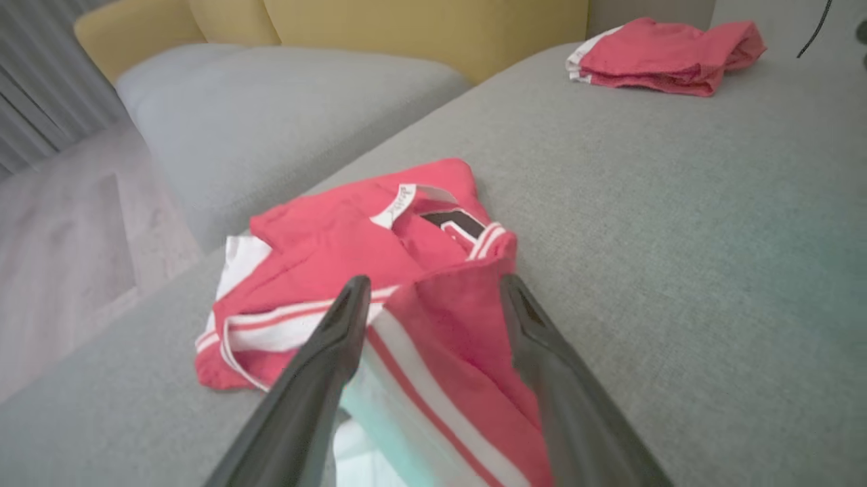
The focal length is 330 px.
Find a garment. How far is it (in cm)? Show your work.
Pixel: (669, 58)
Opposite edges: (572, 53), (756, 59)
Span in the image = √((756 − 572)² + (59 − 53)²) = 184 px
Actual span ≈ 18.5 cm
Depth = focal length × actual span ÷ span in the image = 330 × 18.5 ÷ 184 = 33.2 cm
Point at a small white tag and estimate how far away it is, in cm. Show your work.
Pixel: (393, 212)
Opposite edges: (379, 225), (415, 184)
Span in the image = √((415 − 379)² + (225 − 184)²) = 55 px
Actual span ≈ 3.5 cm
Depth = focal length × actual span ÷ span in the image = 330 × 3.5 ÷ 55 = 21.0 cm
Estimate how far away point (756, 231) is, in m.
0.198
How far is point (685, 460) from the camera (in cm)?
13.2
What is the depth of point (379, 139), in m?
0.538
